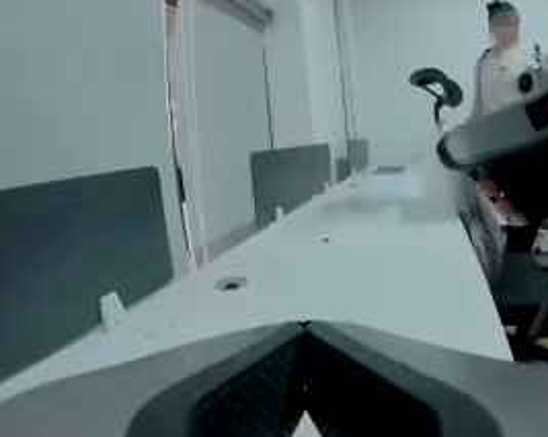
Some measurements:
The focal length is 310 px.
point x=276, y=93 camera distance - 1714 mm
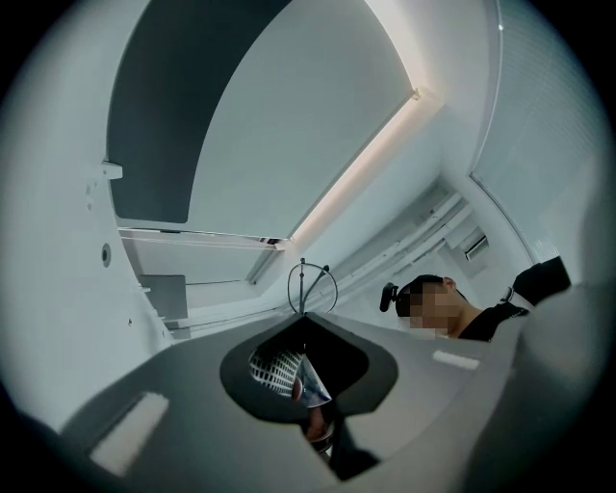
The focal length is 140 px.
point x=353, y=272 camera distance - 1961 mm
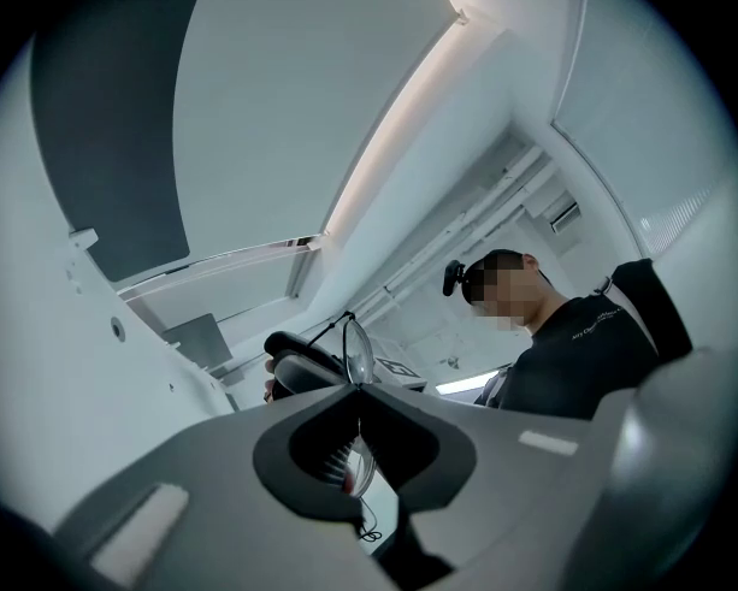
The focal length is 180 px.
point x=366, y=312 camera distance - 2873 mm
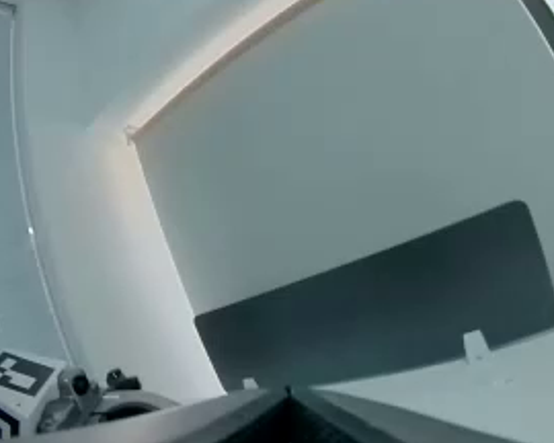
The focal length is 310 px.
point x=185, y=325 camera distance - 1040 mm
